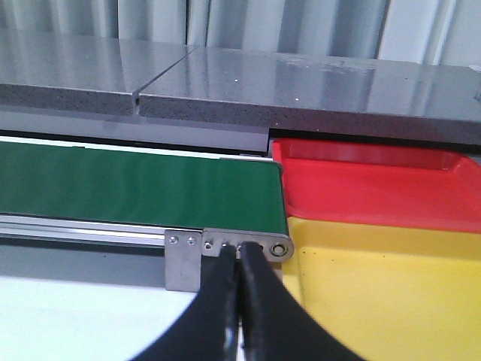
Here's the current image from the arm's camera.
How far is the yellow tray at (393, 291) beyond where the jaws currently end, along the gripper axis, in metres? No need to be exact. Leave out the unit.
0.20
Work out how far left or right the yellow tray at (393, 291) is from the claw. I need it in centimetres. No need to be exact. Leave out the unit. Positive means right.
+15
